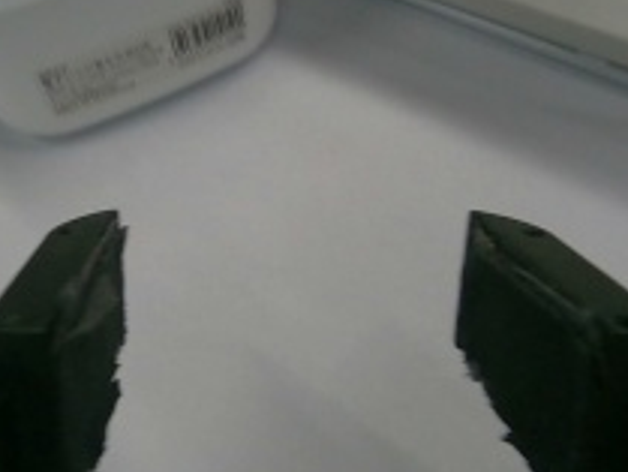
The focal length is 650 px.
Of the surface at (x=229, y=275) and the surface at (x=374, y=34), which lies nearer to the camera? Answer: The surface at (x=229, y=275)
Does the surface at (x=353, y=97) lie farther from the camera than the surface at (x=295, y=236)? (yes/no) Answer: Yes
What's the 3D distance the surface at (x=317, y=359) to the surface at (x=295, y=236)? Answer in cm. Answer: 3.8 cm
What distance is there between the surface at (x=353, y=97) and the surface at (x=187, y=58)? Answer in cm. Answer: 5.6 cm
